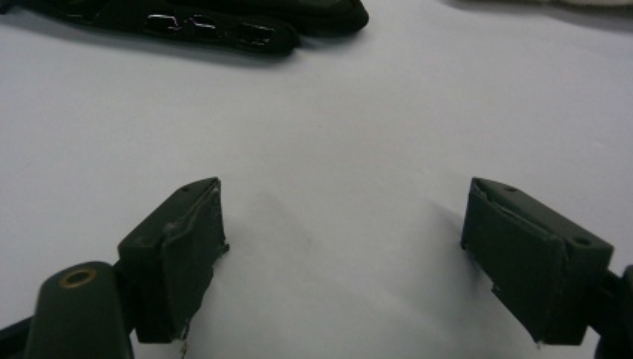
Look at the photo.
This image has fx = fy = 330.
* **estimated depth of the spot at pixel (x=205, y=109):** 0.130 metres.
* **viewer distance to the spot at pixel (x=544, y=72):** 0.142 metres.
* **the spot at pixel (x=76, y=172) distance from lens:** 0.116 metres.
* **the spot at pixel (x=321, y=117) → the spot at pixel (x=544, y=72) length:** 0.101 metres.
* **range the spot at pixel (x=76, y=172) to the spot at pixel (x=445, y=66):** 0.153 metres.
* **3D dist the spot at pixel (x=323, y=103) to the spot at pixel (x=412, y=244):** 0.065 metres.
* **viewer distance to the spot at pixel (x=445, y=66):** 0.142 metres.
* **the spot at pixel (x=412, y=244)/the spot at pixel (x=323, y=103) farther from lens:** The spot at pixel (x=323, y=103).
